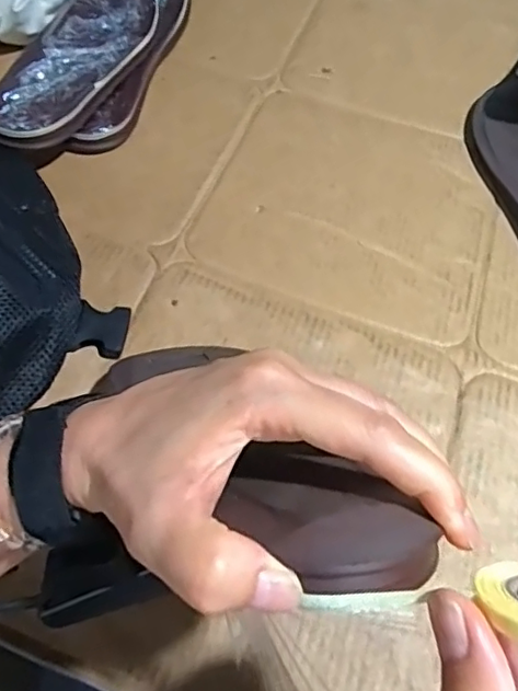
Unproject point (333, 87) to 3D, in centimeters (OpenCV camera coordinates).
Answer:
(7.8, -27.2, 62.4)

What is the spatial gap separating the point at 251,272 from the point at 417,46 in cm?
37.3

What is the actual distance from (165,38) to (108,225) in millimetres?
229

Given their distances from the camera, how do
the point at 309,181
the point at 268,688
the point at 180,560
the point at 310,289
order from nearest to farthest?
the point at 180,560 → the point at 268,688 → the point at 310,289 → the point at 309,181

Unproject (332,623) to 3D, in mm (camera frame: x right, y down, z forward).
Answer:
(41, 155, 385)

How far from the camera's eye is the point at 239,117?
0.588 meters

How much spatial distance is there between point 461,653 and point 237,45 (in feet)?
2.018

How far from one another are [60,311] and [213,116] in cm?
27.6

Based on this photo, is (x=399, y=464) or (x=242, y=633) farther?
(x=242, y=633)

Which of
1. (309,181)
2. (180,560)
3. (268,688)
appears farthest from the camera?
(309,181)

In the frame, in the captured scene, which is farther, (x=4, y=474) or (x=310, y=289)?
(x=310, y=289)

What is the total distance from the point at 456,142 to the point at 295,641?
0.451m

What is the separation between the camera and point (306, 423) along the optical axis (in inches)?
8.48

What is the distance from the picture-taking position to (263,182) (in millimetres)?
546

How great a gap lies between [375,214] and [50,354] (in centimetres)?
29.4

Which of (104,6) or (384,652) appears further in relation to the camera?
(104,6)

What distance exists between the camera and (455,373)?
462 millimetres

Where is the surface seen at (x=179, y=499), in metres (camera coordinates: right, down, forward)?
(-0.026, 0.047, 0.205)

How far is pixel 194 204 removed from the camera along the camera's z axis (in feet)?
1.721

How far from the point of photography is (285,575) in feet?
0.634

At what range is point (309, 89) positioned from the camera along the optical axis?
61.7cm

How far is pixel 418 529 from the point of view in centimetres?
20.6

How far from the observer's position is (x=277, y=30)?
655 millimetres
